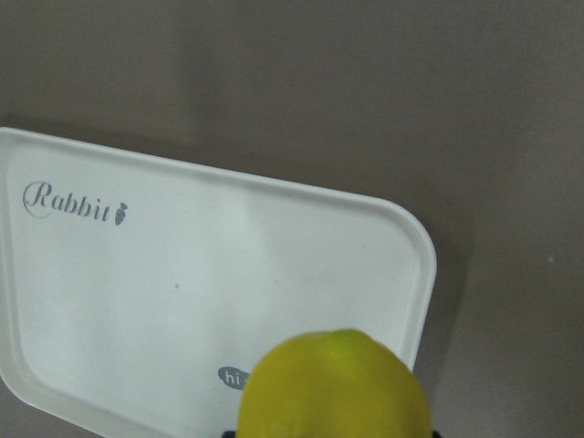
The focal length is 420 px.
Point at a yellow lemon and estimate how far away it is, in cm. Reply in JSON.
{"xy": [325, 383], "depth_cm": 12.2}
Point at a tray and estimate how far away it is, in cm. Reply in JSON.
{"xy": [155, 273], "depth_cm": 27.9}
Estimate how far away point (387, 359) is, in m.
0.14
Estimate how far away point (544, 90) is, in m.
0.19
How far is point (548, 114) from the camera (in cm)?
18.9
